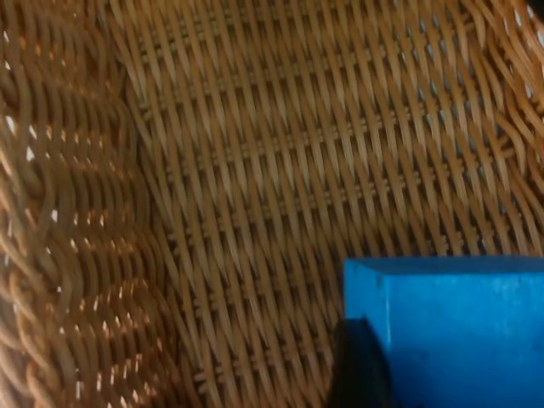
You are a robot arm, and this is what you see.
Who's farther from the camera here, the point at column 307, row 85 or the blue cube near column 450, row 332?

point at column 307, row 85

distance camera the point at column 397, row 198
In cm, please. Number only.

18.1

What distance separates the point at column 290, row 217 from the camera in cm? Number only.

17.9

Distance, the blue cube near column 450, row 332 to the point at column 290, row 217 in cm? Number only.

9.0

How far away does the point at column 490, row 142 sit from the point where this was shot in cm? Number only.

18.5

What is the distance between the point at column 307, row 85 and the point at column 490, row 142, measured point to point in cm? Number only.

6.7

